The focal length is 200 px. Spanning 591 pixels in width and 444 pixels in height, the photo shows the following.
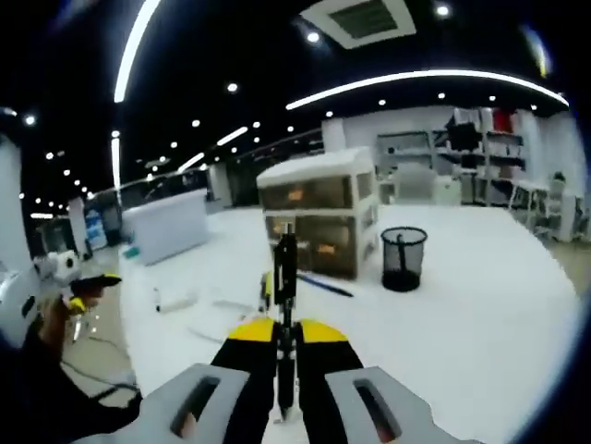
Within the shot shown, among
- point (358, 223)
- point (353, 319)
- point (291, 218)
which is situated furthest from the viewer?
point (291, 218)

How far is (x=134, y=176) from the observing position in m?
4.613

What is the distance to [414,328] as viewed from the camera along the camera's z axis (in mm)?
211

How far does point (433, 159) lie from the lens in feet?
11.263

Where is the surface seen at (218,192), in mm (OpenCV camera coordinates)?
(-2435, -1229, 6172)

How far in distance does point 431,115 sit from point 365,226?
206.44 inches

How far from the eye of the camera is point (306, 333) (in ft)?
0.283

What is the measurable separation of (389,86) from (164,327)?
4840 mm

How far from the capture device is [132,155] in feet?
12.968

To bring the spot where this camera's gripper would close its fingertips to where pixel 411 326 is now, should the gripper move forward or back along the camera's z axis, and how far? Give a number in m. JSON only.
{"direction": "forward", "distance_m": 0.089}

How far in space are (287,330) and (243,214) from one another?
4.757 ft

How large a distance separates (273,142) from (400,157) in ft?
11.947

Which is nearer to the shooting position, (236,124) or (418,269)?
(418,269)

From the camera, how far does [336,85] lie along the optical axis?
2921 mm

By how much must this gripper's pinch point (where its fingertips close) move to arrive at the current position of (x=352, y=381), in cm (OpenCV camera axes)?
(0.9, -0.4, -7.9)

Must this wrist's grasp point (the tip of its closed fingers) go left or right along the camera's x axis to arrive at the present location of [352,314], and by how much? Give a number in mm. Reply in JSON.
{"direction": "right", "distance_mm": 87}

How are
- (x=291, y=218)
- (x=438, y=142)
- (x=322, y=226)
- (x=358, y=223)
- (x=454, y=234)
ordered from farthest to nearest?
(x=438, y=142) > (x=454, y=234) > (x=291, y=218) > (x=322, y=226) > (x=358, y=223)

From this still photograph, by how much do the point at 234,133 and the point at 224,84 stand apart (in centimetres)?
248.3

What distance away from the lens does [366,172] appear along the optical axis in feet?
1.191

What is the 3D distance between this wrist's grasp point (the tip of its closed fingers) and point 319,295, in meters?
0.235

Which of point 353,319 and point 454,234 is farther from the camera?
point 454,234

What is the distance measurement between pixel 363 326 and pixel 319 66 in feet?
11.138

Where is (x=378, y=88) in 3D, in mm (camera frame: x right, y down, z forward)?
(1915, -3101, 3149)

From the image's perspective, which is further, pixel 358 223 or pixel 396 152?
pixel 396 152

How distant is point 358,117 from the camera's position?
4.552m

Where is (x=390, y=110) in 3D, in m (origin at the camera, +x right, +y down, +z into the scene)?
(2.606, -3.127, 3.956)

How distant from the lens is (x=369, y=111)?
13.612 feet
